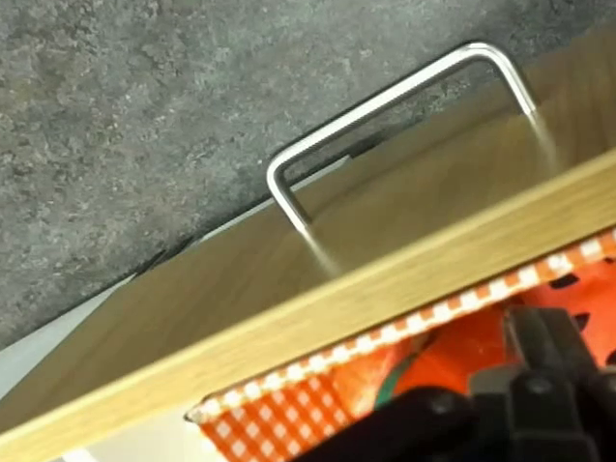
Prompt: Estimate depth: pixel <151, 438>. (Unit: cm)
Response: About 36.5 cm.

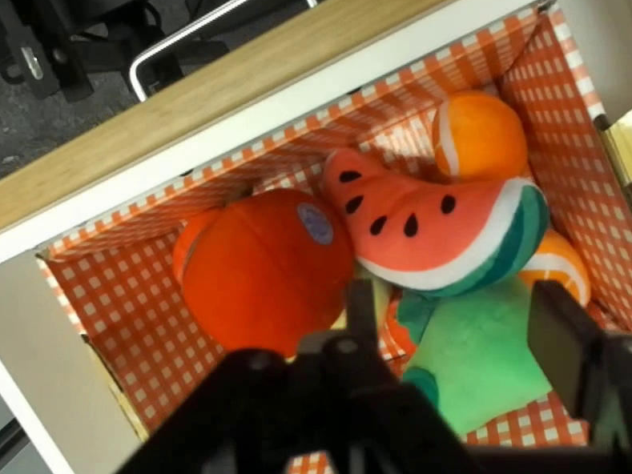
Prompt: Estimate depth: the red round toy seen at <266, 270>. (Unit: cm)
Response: About 25.1 cm.

